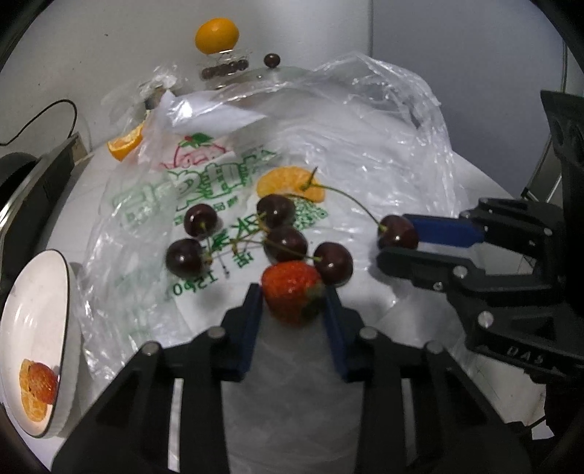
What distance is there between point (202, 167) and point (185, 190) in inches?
1.12

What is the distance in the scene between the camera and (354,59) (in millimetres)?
139

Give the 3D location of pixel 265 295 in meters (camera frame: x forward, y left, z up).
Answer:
(0.109, 0.012, -0.030)

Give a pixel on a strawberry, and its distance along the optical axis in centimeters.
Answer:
[292, 292], 10.2 centimeters

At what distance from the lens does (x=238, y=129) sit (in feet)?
0.55

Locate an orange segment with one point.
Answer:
(290, 182)

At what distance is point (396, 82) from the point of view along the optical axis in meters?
0.14

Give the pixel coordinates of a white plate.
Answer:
(36, 321)

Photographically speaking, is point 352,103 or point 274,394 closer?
point 274,394

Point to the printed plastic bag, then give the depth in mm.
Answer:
(204, 182), 205 mm

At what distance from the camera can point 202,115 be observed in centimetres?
14.2

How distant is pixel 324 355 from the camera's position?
106mm

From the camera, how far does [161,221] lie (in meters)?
0.17

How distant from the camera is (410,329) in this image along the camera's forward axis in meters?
0.11

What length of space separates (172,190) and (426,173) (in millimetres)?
224

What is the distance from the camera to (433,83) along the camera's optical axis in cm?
32.4

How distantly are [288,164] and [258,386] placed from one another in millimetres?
186

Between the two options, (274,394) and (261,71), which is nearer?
(274,394)

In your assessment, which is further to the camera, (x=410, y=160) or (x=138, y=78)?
(x=138, y=78)

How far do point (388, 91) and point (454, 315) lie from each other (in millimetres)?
182

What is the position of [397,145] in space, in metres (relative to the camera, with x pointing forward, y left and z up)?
(0.176, -0.098, 0.083)
